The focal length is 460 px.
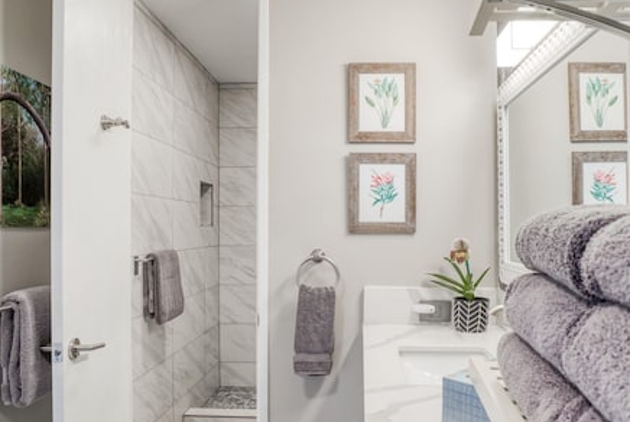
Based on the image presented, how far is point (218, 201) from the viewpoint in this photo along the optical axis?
3.42 metres

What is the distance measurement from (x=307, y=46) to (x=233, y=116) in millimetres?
1595

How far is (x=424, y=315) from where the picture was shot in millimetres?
1843

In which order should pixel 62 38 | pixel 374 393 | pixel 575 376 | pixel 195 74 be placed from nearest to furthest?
1. pixel 575 376
2. pixel 374 393
3. pixel 62 38
4. pixel 195 74

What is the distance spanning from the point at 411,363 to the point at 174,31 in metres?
2.08

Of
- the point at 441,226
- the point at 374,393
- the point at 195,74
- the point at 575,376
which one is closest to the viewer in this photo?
the point at 575,376

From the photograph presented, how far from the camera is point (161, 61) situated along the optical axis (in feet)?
7.98

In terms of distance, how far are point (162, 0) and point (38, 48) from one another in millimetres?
744

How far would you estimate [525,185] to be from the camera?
61.9 inches

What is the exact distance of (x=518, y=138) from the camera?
1653 millimetres

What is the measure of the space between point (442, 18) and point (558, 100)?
0.82m

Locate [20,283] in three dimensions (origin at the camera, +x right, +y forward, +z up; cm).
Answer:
(-94, 148, -23)

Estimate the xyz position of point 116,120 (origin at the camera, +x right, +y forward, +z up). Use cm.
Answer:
(-70, 167, 32)

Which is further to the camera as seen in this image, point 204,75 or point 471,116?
point 204,75

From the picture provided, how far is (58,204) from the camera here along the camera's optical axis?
1.34m

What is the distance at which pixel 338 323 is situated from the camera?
6.26 ft

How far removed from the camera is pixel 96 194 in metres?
1.55

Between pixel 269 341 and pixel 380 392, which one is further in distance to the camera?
pixel 269 341

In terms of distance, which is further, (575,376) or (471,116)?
(471,116)

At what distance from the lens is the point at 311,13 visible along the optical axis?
196 cm

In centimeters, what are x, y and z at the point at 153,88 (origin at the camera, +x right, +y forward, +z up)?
(-79, 233, 60)

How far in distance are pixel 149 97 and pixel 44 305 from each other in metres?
1.20

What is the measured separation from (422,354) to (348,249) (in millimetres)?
555
